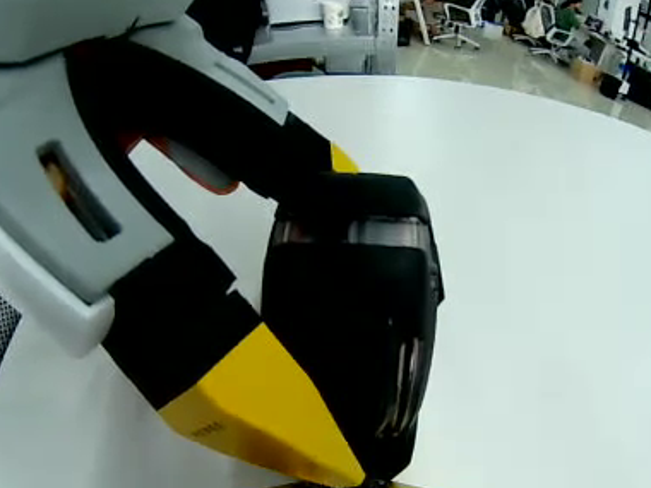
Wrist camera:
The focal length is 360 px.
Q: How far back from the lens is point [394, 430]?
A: 8.1 centimeters.
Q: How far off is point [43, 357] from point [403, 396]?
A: 19.8 centimeters.
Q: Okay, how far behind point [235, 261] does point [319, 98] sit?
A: 17.2 centimeters.
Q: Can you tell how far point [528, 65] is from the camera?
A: 354.2 centimeters.
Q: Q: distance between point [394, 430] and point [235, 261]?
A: 13.9 centimeters.
